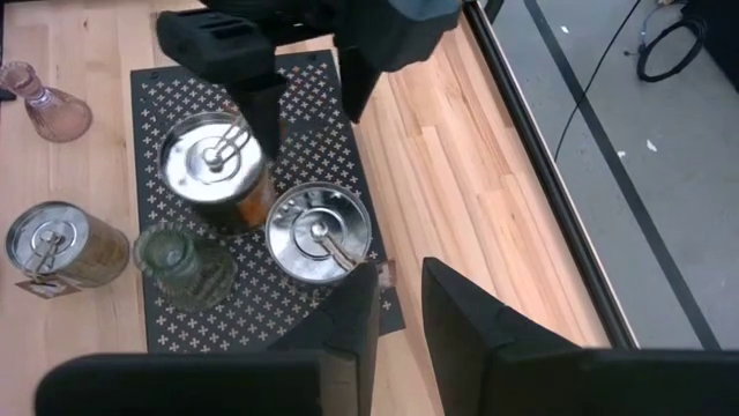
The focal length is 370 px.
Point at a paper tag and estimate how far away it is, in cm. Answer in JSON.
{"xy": [52, 289], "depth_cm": 39.4}
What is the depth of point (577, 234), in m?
0.53
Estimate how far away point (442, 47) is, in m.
0.64
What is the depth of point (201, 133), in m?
0.26
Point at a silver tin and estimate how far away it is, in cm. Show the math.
Location: (319, 225)
Edge pixels: (266, 233), (371, 233)
Size in the image = 371 − 266 = 105 px
Physical size ≈ 7.6 cm
Depth = focal length × physical size ÷ size in the image = 370 × 7.6 ÷ 105 = 26.8 cm
